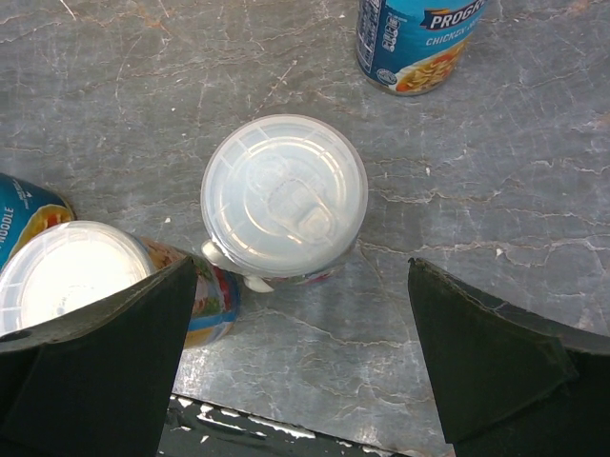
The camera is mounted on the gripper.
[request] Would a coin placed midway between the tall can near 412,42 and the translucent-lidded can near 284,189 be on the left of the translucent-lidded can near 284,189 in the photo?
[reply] No
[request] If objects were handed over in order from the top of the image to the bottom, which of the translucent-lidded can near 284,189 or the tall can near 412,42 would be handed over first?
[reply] The tall can
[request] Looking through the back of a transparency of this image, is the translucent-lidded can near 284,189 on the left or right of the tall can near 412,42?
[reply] Right
